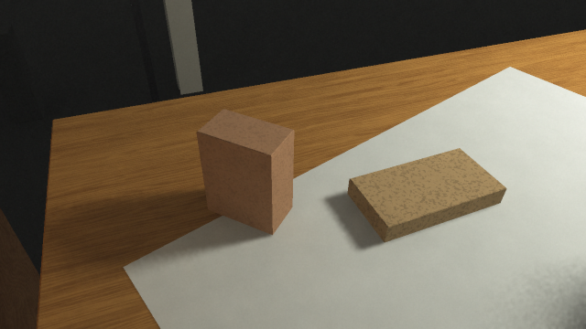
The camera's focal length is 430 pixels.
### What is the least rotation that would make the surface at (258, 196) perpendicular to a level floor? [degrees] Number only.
0

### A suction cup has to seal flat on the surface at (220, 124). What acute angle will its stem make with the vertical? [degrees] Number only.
0

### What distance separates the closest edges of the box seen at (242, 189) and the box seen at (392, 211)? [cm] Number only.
6.6

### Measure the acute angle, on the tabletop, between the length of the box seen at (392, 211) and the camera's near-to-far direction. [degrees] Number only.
66

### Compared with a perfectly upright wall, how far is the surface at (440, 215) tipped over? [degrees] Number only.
1

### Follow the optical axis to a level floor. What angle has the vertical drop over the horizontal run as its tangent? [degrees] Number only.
40

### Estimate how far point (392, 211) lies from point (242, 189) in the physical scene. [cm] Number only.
15.2

